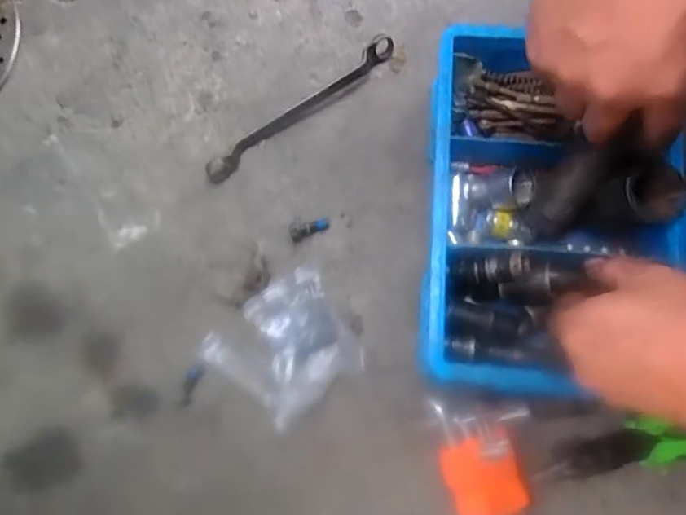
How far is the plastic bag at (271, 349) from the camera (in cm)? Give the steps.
Edges: (205, 365), (319, 274)
Physical span across the view ≈ 11.0 cm
Span in pixels = √((319 - 205)² + (365 - 274)²) = 146 px
Focal length ≈ 550 px
Depth = focal length × physical span / span in pixels = 550 × 11.0 / 146 = 41.4 cm
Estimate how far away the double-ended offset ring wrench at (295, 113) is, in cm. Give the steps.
Edges: (208, 178), (393, 39)
Physical span across the view ≈ 19.9 cm
Span in pixels = √((393 - 208)² + (178 - 39)²) = 231 px
Depth = focal length × physical span / span in pixels = 550 × 19.9 / 231 = 47.4 cm
